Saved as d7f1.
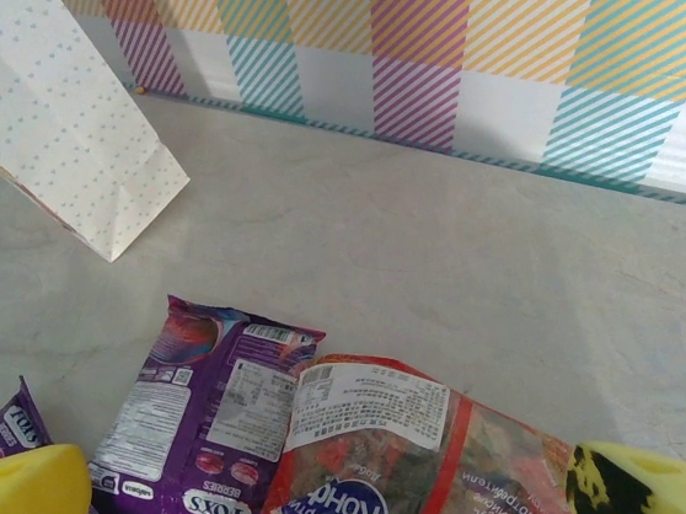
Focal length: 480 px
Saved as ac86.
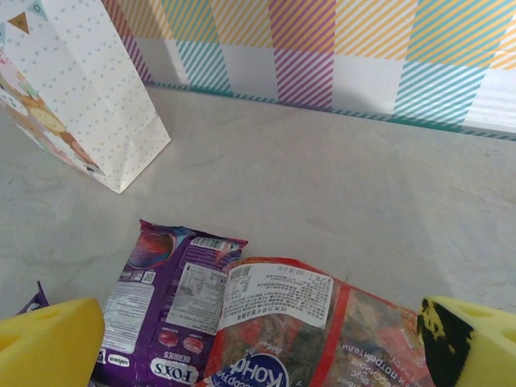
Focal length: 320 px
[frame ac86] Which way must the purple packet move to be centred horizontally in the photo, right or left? Right
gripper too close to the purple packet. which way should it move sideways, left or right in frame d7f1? Right
